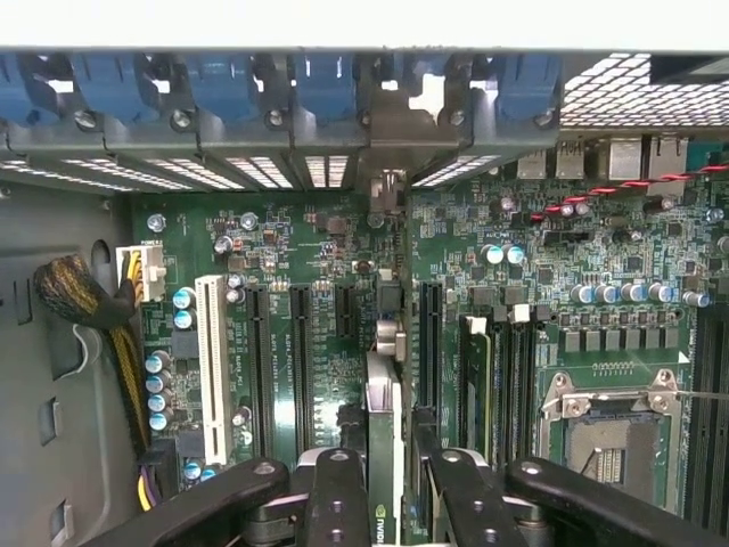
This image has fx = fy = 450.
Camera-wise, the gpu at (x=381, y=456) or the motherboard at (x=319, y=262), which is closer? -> the gpu
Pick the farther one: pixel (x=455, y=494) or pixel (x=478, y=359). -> pixel (x=478, y=359)
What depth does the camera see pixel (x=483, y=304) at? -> 214 millimeters
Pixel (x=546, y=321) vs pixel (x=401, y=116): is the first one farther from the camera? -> yes
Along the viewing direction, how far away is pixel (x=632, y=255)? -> 221 millimeters
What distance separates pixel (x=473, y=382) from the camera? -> 205 millimeters
